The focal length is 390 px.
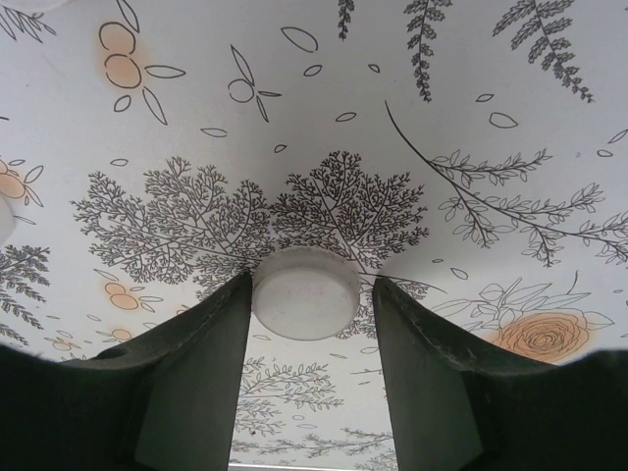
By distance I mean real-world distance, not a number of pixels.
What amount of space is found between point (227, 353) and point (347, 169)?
2.53 inches

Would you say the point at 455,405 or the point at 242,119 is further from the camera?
the point at 242,119

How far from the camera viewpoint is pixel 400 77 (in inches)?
3.97

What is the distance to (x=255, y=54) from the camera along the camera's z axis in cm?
9.9

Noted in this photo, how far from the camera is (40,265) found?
0.149m

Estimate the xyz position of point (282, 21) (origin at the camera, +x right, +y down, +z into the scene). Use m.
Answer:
(-0.008, -0.052, 0.094)

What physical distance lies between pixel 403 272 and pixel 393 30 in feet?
0.272

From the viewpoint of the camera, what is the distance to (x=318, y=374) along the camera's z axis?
0.622ft

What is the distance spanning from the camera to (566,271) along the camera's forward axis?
0.142 metres

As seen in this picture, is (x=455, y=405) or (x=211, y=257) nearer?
(x=455, y=405)

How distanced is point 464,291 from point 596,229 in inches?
1.92

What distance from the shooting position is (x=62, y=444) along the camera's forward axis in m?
0.044

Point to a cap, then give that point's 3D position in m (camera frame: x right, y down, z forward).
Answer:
[306,292], at (-0.003, 0.021, 0.139)

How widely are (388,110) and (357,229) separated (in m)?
0.042

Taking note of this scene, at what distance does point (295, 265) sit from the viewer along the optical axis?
0.136 meters

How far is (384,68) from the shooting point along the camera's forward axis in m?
0.100

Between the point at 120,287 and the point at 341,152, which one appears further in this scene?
the point at 120,287

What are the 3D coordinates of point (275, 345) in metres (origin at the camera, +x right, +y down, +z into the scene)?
(-0.019, 0.051, 0.176)
